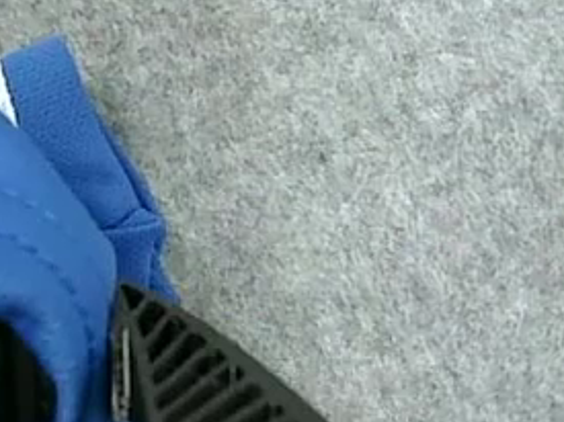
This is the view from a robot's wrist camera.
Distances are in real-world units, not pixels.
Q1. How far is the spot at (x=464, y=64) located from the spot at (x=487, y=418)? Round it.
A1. 0.10 m.

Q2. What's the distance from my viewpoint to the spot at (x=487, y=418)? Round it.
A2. 0.26 m.

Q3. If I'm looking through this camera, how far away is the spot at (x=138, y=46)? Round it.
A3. 0.24 m.

